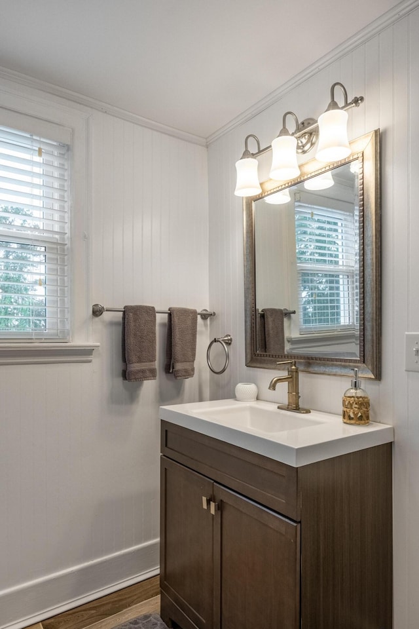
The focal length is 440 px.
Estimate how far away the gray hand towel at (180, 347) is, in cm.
221.3
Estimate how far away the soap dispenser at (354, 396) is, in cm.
150.0
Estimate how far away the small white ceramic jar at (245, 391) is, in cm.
203.5
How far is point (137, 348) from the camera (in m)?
2.064
